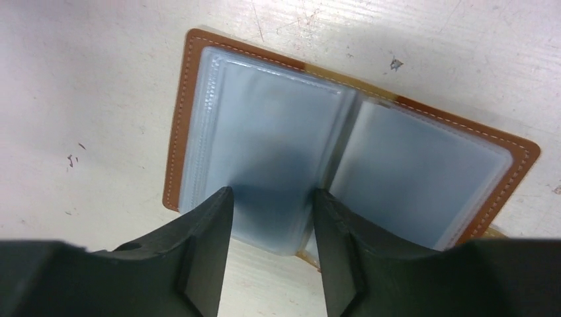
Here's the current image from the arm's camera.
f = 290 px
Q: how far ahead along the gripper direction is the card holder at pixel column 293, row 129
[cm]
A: 1.3
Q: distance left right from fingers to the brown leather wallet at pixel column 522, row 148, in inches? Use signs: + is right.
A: 4.4
